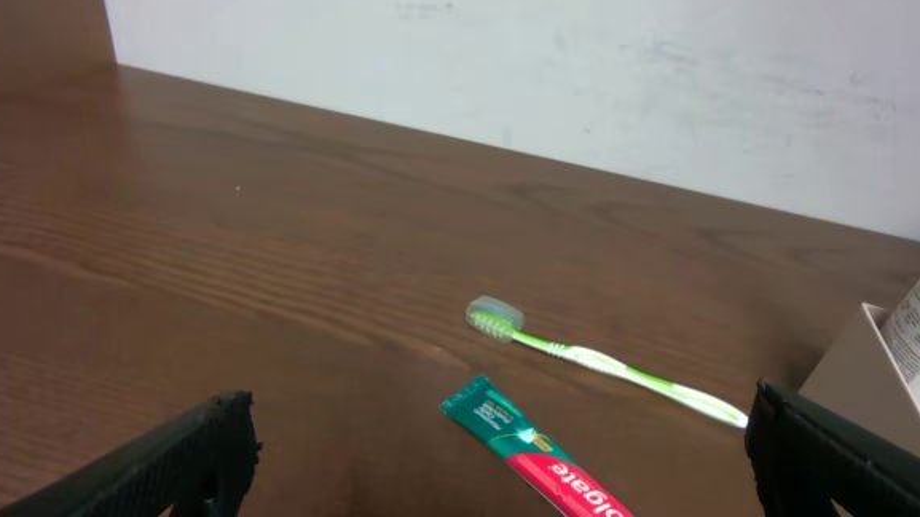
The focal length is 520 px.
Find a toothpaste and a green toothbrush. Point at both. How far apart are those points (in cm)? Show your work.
Toothpaste: pixel (479, 407), depth ≈ 29.1 cm
Green toothbrush: pixel (493, 316), depth ≈ 35.5 cm
Gap across the image ≈ 4.1 cm
Depth gap = 35.5 - 29.1 = 6.4 cm
Straight-line distance = √(gap across the image² + depth gap²) = √(4.1² + 6.4²) = 7.6 cm
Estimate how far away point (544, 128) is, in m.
0.608
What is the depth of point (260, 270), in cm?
37.0
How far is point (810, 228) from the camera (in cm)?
58.4
